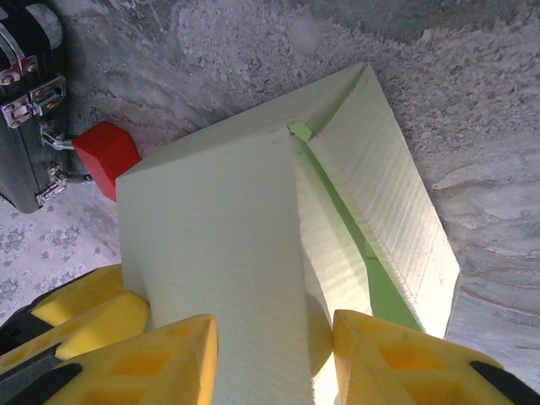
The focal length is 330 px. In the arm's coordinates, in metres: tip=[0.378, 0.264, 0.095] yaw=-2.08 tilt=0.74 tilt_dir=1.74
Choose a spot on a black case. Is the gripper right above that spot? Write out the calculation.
Black case: at (25, 93)
Where the gripper would land: (282, 317)
Gap right in the picture: about -0.197 m
Gap up in the picture: about -0.008 m (as if seen from straight overhead; perspective puts the point's pixel above the landing spot)
Picture right, in the arm's axes = (cos(yaw), sin(yaw)) = (cos(-2.08), sin(-2.08)) = (-0.487, -0.873)
Picture up, in the arm's axes = (-sin(yaw), cos(yaw)) = (0.873, -0.487)
Move = gap right * picture right + gap up * picture up = -0.197 * (-0.487, -0.873) + (-0.008) * (0.873, -0.487) = (0.089, 0.176) m
Goal = tip + move = (0.378, 0.264) + (0.089, 0.176) = (0.467, 0.440) m
Distance to move = sqrt(0.089^2 + 0.176^2) = 0.197 m
Lined up (within 0.02 m)? 0.197 >= 0.02, so no
